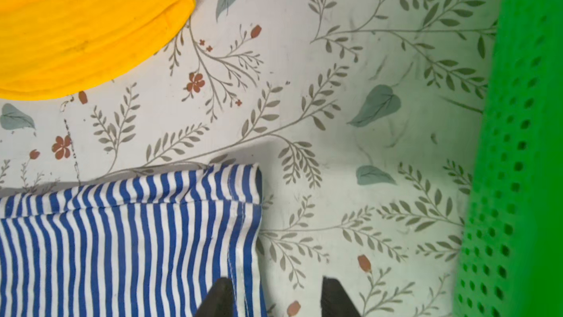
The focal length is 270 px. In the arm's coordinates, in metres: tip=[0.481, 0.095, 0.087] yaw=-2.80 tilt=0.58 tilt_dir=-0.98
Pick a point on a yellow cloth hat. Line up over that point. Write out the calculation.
Yellow cloth hat: pixel (43, 0)
Going straight down, the gripper lands at: (293, 239)
Gap right in the picture ≈ -0.166 m
Gap up in the picture ≈ 0.148 m
Picture right, in the arm's axes = (cos(yaw), sin(yaw)) = (cos(-2.80), sin(-2.80)) = (-0.942, -0.335)
Picture up, in the arm's axes = (-sin(yaw), cos(yaw)) = (0.335, -0.942)
Move = gap right * picture right + gap up * picture up = -0.166 * (-0.942, -0.335) + 0.148 * (0.335, -0.942) = (0.206, -0.084) m
Goal = tip + move = (0.481, 0.095) + (0.206, -0.084) = (0.687, 0.011) m
Length of the move = sqrt(0.206^2 + (-0.084)^2) = 0.222 m
Lined up before the move (within 0.02 m)? 0.222 >= 0.02, so no
